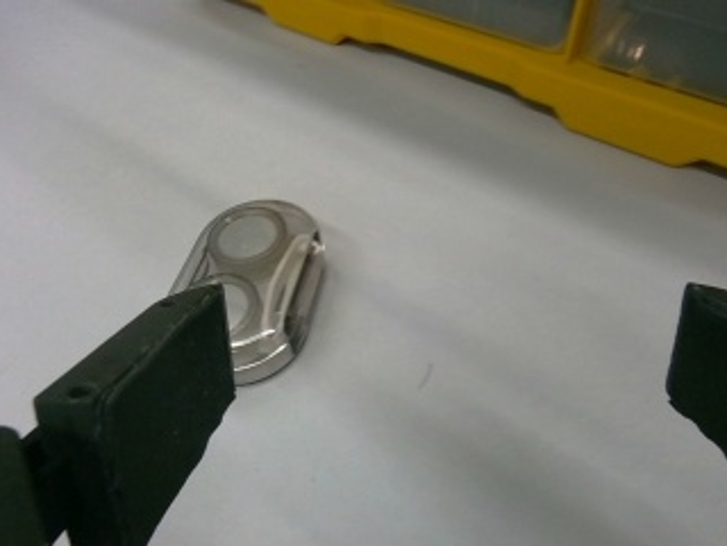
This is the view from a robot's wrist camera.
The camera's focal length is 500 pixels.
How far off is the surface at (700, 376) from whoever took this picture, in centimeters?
8.1
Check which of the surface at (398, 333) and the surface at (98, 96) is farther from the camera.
surface at (98, 96)
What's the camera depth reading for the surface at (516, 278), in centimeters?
16.5
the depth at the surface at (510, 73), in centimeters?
21.8
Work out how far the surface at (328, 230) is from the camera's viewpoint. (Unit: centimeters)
18.7
